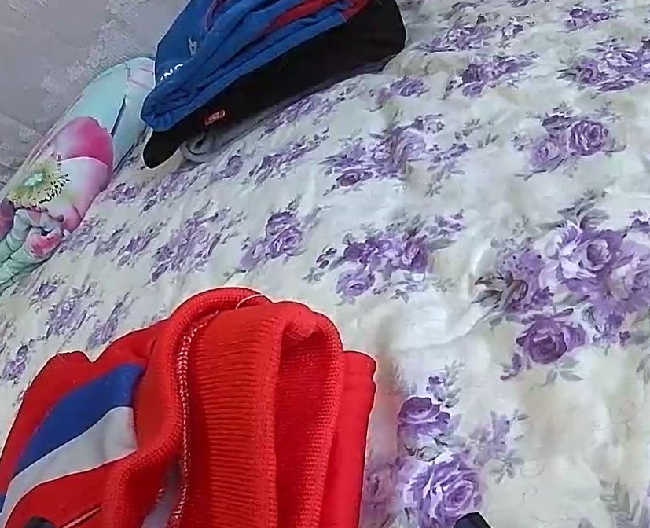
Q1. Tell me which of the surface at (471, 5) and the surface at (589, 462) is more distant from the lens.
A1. surface at (471, 5)

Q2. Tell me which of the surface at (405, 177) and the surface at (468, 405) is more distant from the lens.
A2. surface at (405, 177)

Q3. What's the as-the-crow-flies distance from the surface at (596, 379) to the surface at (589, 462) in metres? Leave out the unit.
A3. 0.024

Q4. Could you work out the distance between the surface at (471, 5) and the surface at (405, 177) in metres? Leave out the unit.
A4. 0.283

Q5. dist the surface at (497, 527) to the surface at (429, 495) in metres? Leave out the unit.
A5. 0.023

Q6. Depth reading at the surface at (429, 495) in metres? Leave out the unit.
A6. 0.118

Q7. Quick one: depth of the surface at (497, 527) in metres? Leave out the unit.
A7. 0.101

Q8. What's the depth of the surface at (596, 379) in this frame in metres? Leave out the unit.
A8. 0.116

